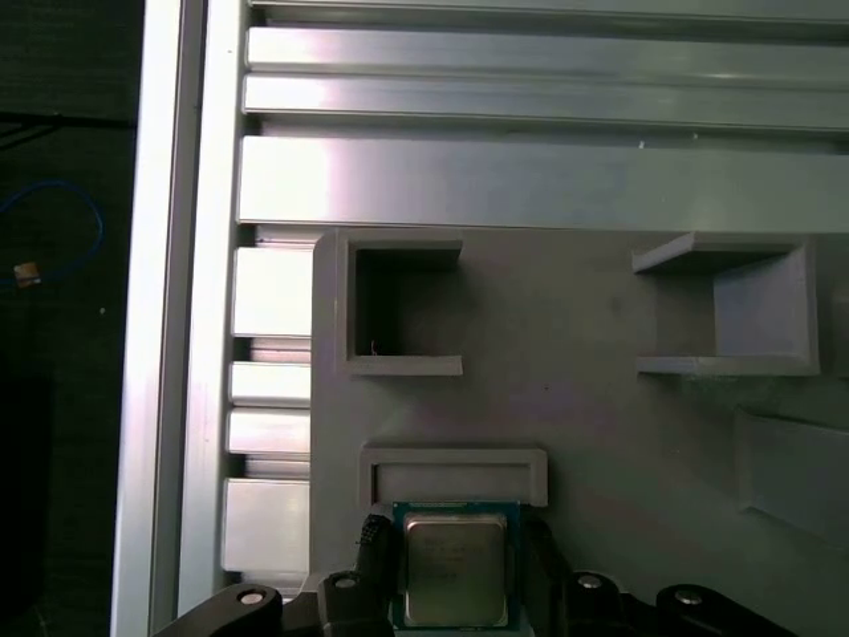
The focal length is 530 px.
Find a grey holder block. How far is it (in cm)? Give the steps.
Location: (735, 292)
Edge pixels: (657, 303), (815, 303)
Size in pixels = 815 - 657 = 158 px
Actual size ≈ 4.7 cm
Depth = focal length × actual size / size in pixels = 530 × 4.7 / 158 = 15.8 cm
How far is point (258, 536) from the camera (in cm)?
17.9
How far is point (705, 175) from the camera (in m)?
0.184
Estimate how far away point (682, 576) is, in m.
0.172
